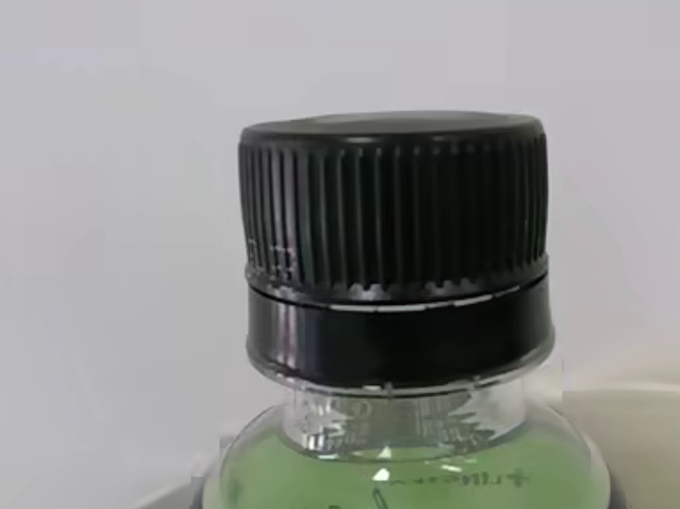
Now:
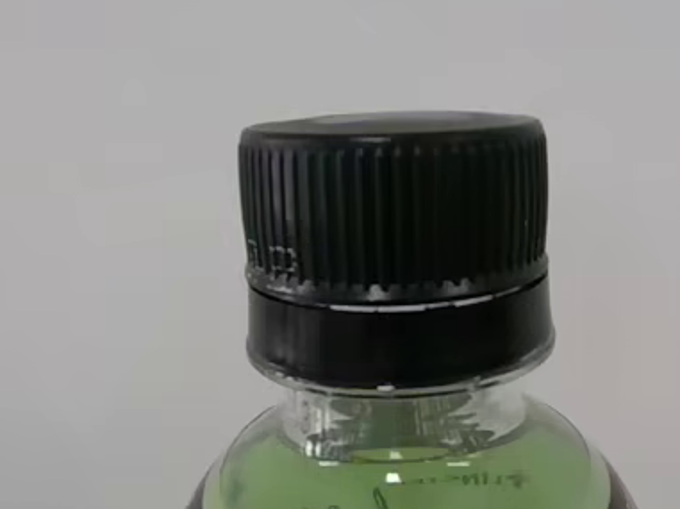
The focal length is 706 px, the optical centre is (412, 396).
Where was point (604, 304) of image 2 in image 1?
out of view
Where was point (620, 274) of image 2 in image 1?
out of view
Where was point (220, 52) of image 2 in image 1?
out of view
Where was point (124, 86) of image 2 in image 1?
out of view
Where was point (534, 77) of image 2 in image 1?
out of view
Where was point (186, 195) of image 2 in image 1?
out of view
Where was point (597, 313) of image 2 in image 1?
out of view
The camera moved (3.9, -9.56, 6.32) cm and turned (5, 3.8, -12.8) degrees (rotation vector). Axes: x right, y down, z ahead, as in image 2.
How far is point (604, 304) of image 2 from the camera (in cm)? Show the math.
Same point in image 1: out of view, so can't triangulate
Depth by eye: about 22.9 cm
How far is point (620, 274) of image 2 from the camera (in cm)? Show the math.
Same point in image 1: out of view, so can't triangulate
Depth by eye: about 22.4 cm
